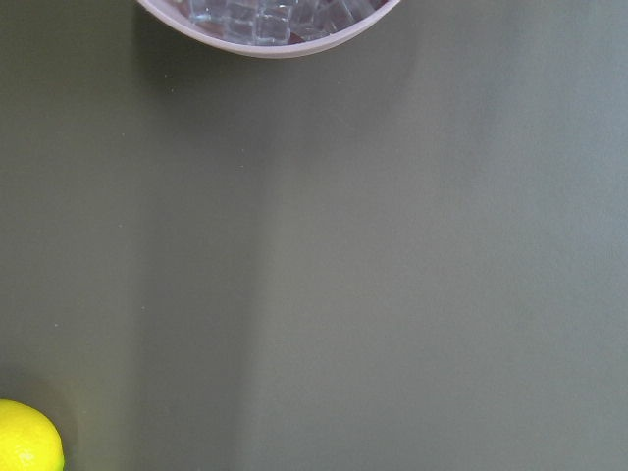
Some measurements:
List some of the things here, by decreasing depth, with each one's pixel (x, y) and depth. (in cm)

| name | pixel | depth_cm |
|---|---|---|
| yellow lemon | [29, 441] | 32.9 |
| clear ice cube | [272, 22] | 27.9 |
| clear ice cube | [239, 16] | 27.9 |
| clear ice cube | [303, 16] | 27.6 |
| pink bowl | [169, 14] | 25.0 |

